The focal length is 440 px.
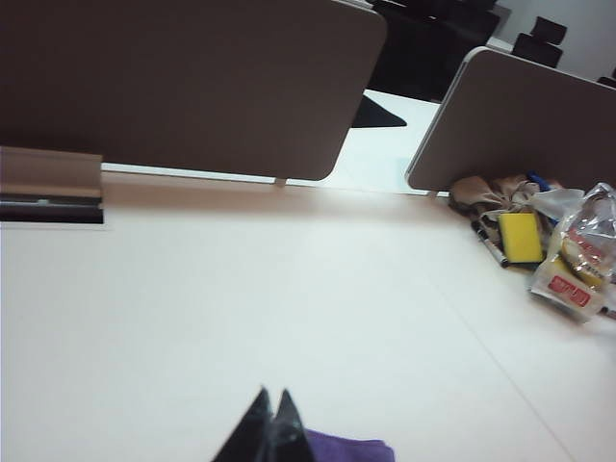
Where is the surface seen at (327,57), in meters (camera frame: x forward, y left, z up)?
(0.710, -0.019, 0.284)

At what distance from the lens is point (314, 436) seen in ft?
1.487

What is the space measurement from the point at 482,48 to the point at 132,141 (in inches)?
25.36

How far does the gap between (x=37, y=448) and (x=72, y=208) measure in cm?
35.1

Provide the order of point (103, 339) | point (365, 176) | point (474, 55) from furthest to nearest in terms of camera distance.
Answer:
1. point (365, 176)
2. point (474, 55)
3. point (103, 339)

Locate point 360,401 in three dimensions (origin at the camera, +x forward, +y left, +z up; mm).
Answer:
(518, -52, -201)

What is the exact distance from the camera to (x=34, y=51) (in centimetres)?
55.6

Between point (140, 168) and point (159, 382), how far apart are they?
42.3 cm

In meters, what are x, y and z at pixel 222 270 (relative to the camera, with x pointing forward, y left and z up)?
(0.621, 0.133, -0.055)

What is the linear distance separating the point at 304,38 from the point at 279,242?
32.1 centimetres

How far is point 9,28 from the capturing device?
529 millimetres

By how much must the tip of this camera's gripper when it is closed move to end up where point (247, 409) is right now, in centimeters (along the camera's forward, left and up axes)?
(35.9, 6.1, -14.6)

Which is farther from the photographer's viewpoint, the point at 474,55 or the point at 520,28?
the point at 520,28

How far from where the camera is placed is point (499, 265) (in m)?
0.886

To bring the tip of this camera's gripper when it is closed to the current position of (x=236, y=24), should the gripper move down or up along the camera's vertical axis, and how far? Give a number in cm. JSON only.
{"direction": "up", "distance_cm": 33.4}

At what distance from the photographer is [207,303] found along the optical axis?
0.564 meters

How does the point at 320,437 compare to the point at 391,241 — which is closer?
the point at 320,437

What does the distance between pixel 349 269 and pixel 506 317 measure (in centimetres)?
28.4

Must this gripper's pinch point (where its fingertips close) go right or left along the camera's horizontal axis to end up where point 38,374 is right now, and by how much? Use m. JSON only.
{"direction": "left", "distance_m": 0.260}

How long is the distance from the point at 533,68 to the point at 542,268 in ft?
1.288

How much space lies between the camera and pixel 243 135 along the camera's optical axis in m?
0.749

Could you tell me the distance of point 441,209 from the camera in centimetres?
101.1

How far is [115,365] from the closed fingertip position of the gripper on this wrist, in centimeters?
42.8

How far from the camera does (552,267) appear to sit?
2.642ft

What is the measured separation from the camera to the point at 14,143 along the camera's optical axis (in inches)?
24.63

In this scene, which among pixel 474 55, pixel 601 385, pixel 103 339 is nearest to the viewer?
pixel 103 339

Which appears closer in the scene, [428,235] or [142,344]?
[142,344]
